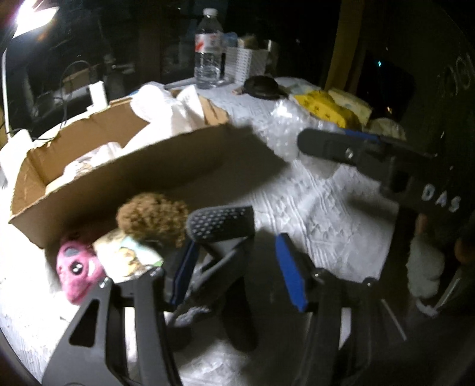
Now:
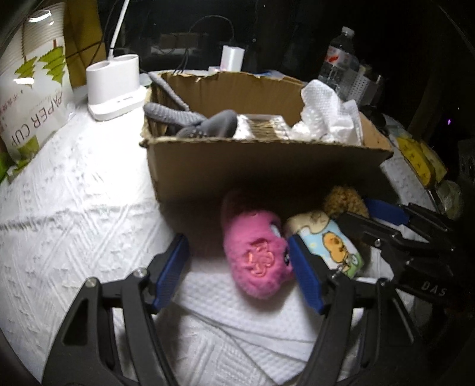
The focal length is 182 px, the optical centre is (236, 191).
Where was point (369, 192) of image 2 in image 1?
[227, 176]
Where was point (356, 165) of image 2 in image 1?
[167, 162]
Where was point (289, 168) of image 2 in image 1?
[85, 200]
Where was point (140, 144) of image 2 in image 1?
[8, 222]
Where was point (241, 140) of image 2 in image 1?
[35, 203]
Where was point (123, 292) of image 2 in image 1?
on the gripper
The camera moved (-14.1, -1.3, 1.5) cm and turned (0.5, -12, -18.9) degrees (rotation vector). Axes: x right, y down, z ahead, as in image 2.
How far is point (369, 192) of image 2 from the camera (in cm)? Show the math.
Match in image 1: (227, 176)
Lens distortion: too large to triangulate
Depth ~ 20.0 cm
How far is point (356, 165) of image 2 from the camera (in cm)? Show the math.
Match in image 1: (167, 162)
Lens distortion: too large to triangulate
Depth ~ 15.5 cm
